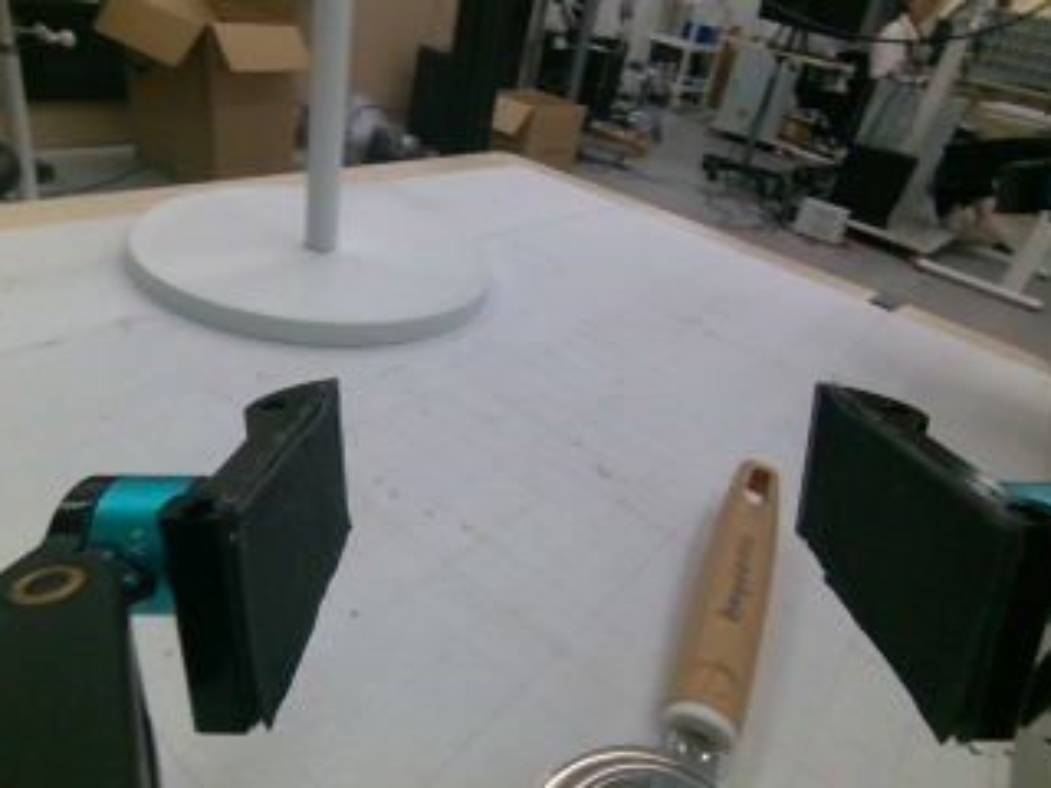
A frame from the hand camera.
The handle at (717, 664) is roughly 2.1 cm across.
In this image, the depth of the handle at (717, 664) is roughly 20.4 cm.
